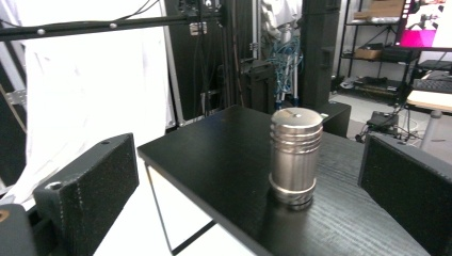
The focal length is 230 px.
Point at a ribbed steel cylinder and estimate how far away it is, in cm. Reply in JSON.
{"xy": [294, 157], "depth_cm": 18.6}
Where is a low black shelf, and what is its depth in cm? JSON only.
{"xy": [224, 155], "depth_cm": 28.8}
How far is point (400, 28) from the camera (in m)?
1.26
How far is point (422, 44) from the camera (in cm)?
120.7
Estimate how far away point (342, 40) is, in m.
2.80
